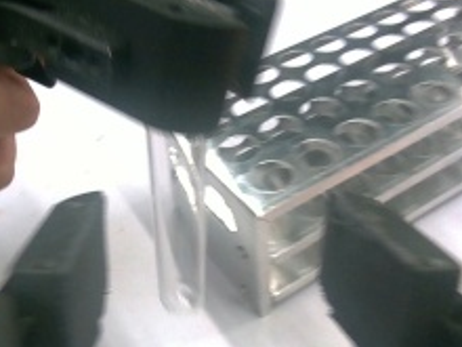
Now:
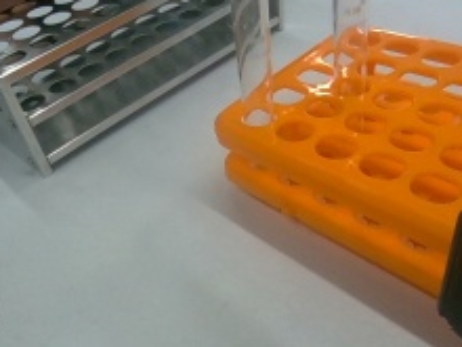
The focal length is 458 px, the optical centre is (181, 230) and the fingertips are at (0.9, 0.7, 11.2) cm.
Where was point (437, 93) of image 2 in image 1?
out of view
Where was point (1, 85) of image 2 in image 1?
[258, 222]
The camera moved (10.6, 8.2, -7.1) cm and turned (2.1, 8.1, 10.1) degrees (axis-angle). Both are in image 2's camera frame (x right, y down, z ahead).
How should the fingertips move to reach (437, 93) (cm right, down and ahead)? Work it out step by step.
Same point in image 1: out of view, so can't triangulate
Depth ≈ 21.2 cm
Right of the camera ≈ 12.0 cm
Down from the camera ≈ -6.4 cm
From the fingertips = (right, down, depth) − fingertips = (12.0, -6.4, 21.2) − (0.9, 0.7, 11.2) = (11.1, -7.1, 10.0) cm
Between the fingers? no
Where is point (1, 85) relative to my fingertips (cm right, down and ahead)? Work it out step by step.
Same point in image 1: (258, 222)
Lens distortion: small
Without the rotation = (258, 222) rotated by (-2.1, -8.1, -10.1) degrees = (192, 231)
Parallax in x = 192 − 1 = 191 px
Pixels from centre = 192 − 181 = 11 px
Depth = (focal length × move right − pixels from centre × move ahead) / parallax = (458 × 10.6 − 11 × (-7.1)) / 191 = (4854.8 − (-78.1)) / 191 = 4932.9 / 191 = 25.8 cm
Right of the camera ≈ -10.3 cm
Down from the camera ≈ -8.3 cm
From the fingertips = (right, down, depth) − fingertips = (-10.3, -8.3, 25.8) − (0.9, 0.7, 11.2) = (-11.2, -9.0, 14.6) cm
Between the fingers? no
